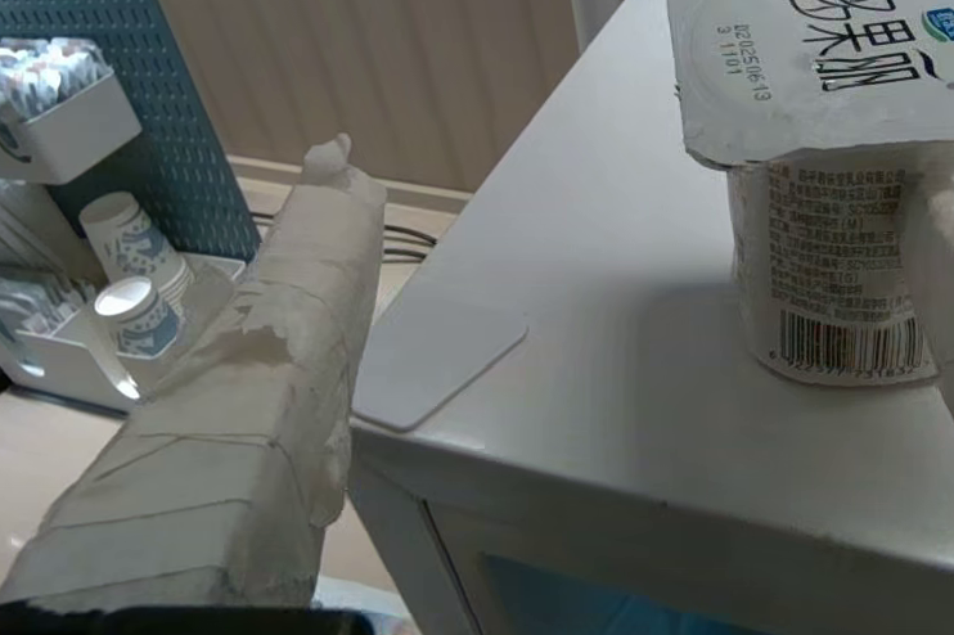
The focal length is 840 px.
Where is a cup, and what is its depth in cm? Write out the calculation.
Position in the image: (140, 319)
Opposite edges: (113, 336), (162, 297)
Size in the image = sqrt((162 - 113)^2 + (336 - 297)^2) = 63 px
Actual size ≈ 5.5 cm
Depth = focal length * actual size / size in the image = 840 * 5.5 / 63 = 73.3 cm
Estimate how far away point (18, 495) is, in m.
0.791
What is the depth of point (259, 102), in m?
1.093
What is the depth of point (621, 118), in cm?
25.0
